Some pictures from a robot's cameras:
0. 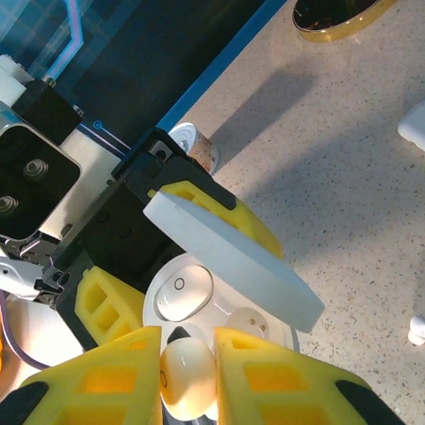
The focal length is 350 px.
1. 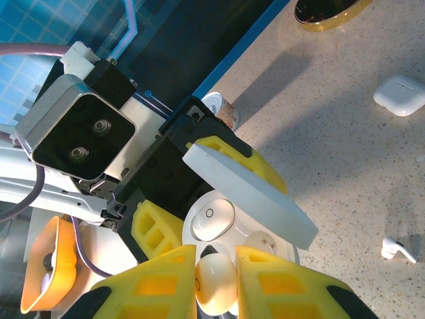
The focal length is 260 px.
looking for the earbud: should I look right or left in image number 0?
right
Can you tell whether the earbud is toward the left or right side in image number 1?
right
